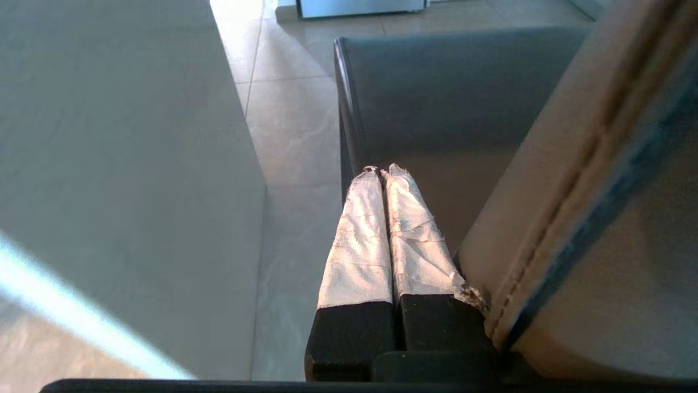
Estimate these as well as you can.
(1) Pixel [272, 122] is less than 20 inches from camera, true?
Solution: No.
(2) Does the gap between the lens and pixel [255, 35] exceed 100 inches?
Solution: No.
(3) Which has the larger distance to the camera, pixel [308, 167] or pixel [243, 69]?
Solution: Pixel [243, 69].
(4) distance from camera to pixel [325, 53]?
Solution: 56.0 inches.
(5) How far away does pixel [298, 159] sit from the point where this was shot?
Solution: 41.8 inches.
